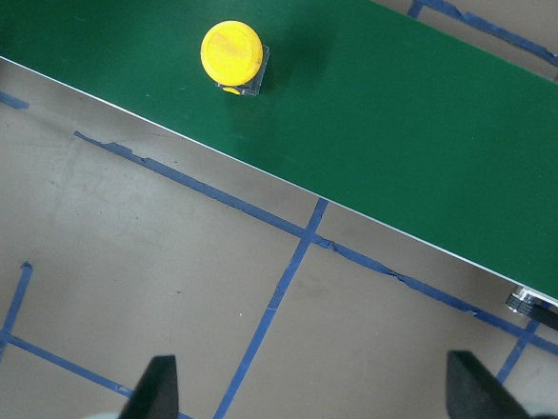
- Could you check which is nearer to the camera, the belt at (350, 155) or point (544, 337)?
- the belt at (350, 155)
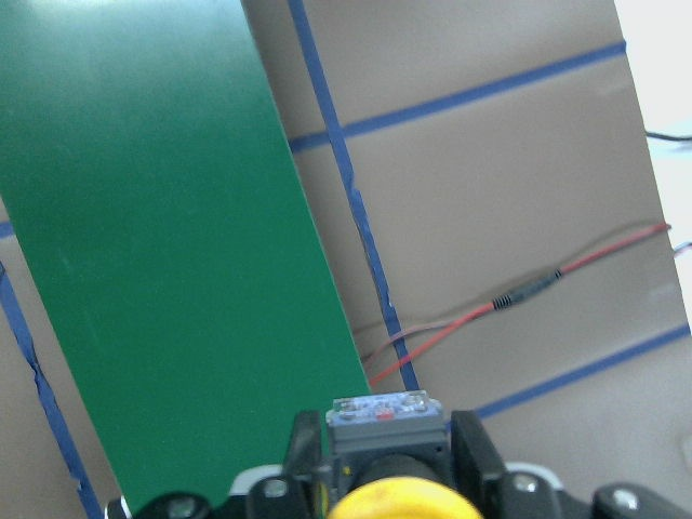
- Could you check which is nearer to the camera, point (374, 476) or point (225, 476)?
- point (374, 476)
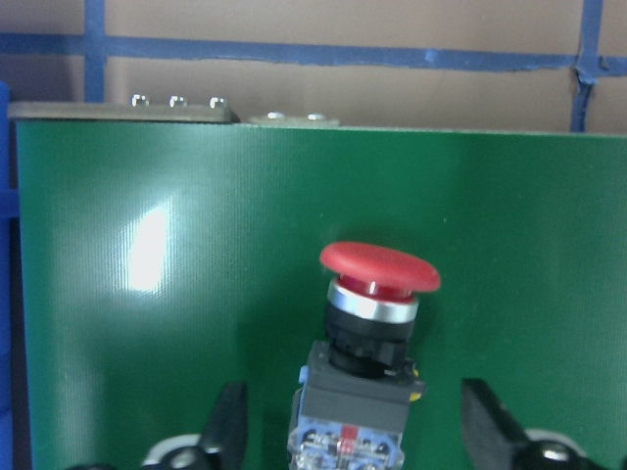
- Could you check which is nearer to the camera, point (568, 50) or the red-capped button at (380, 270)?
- the red-capped button at (380, 270)
